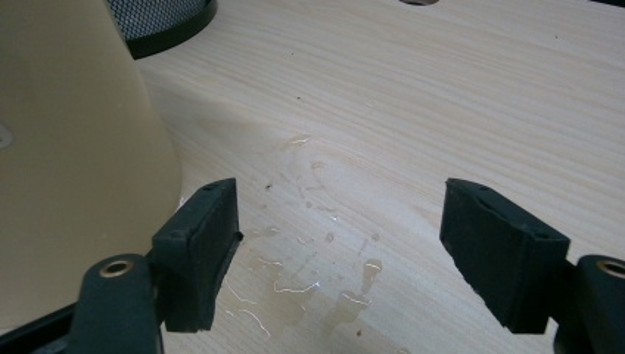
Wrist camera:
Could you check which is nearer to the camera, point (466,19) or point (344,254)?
point (344,254)
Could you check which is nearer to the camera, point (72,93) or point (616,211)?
point (72,93)
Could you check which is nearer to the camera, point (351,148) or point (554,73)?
point (351,148)
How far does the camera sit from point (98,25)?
Somewhere near 11.1 cm.
